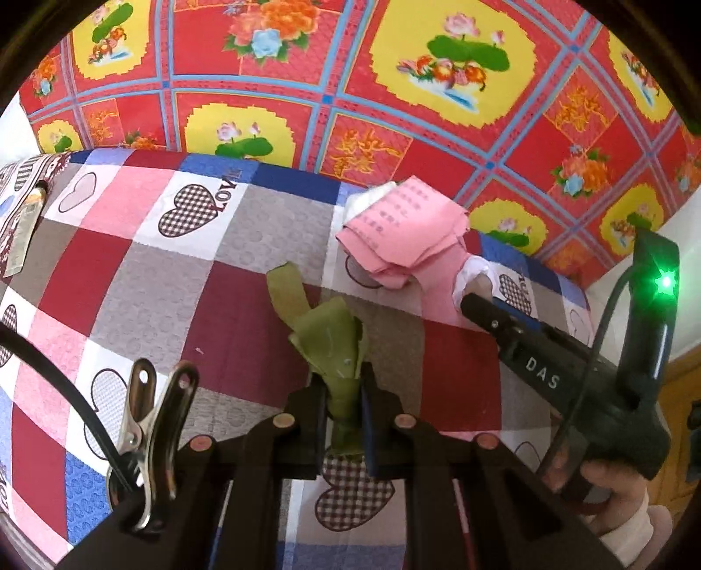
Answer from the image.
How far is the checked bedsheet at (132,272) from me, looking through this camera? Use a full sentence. The distance between the lens and the checked bedsheet at (132,272) is 5.7 inches.
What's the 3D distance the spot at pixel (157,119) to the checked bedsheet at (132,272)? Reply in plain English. Straight-line distance, the spot at pixel (157,119) to the checked bedsheet at (132,272): 6.4 inches.
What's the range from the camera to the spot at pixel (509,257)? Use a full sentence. The spot at pixel (509,257) lies at roughly 9.7 inches from the camera.
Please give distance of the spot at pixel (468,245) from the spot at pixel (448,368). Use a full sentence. The distance from the spot at pixel (468,245) to the spot at pixel (448,368) is 5.0 inches.
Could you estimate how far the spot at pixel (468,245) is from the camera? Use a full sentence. The depth of the spot at pixel (468,245) is 9.2 inches.
